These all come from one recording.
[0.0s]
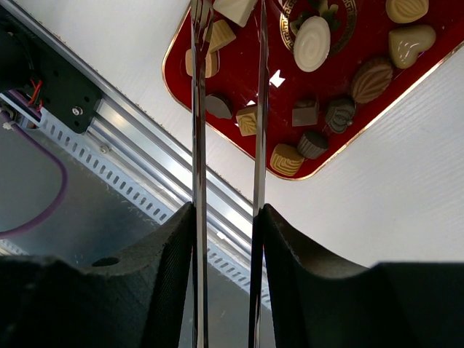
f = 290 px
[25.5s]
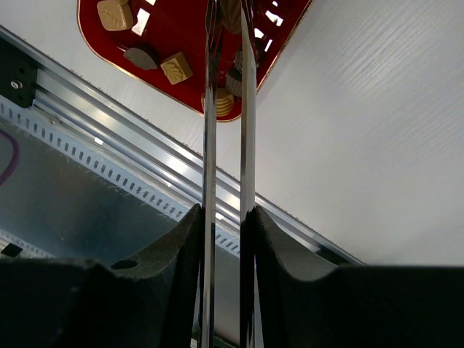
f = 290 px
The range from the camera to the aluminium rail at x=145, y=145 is 35 cm.
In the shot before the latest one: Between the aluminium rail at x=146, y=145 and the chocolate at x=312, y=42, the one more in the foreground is the chocolate.
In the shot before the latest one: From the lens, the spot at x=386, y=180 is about 26 cm away.
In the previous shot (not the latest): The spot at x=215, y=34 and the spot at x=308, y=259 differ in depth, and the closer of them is the spot at x=308, y=259.
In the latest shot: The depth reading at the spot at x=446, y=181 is 28 cm.
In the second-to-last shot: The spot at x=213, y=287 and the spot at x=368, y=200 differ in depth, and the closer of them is the spot at x=368, y=200.
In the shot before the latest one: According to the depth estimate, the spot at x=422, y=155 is 24 cm from the camera.
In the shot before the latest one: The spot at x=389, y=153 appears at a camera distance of 25 cm.
